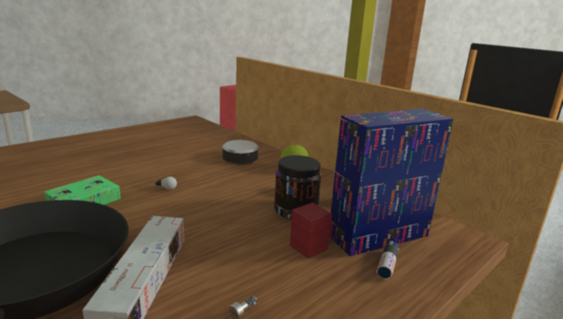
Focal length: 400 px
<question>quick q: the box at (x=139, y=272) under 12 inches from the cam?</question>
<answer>No.</answer>
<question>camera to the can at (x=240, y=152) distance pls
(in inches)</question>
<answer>35.5 inches.</answer>
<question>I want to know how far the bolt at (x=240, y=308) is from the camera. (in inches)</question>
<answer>18.2 inches.</answer>
